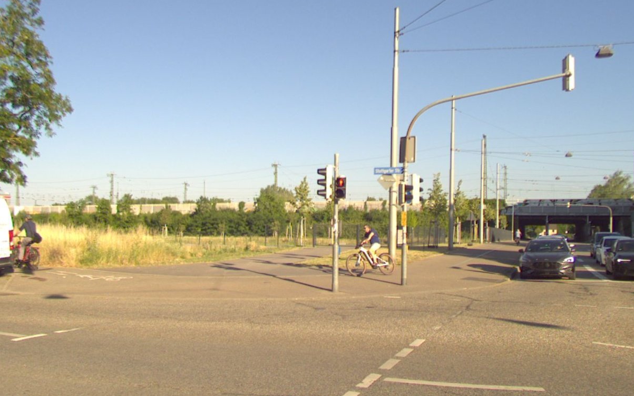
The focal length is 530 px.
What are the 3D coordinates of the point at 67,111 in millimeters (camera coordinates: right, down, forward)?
(-15038, -5017, 31225)

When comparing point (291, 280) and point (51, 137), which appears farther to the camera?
point (51, 137)

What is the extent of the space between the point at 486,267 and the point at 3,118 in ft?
84.3

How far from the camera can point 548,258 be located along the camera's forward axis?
18.5 meters

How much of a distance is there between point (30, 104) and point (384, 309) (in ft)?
81.5

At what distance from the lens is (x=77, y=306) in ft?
34.0

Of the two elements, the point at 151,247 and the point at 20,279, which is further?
the point at 151,247

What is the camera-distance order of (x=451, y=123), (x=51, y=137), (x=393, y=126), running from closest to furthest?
(x=393, y=126), (x=51, y=137), (x=451, y=123)

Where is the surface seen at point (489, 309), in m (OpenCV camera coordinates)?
(3.40, 2.14, 10.44)

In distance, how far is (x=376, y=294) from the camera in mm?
13277

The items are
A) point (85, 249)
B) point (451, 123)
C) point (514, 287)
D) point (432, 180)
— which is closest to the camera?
point (514, 287)

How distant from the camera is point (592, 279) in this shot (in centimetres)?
1876

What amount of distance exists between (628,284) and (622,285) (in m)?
0.83

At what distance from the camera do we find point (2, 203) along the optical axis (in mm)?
16048

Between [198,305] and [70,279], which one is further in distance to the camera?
[70,279]

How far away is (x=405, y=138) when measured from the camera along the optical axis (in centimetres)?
1555

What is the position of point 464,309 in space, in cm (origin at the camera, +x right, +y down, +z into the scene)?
(296, 218, 1064)

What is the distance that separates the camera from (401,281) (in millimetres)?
16221

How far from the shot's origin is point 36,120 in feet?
99.0

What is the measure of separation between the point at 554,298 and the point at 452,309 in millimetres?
3319

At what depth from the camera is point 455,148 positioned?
3618 cm

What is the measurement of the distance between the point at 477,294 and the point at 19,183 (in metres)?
24.0

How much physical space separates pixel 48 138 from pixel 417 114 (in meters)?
23.6
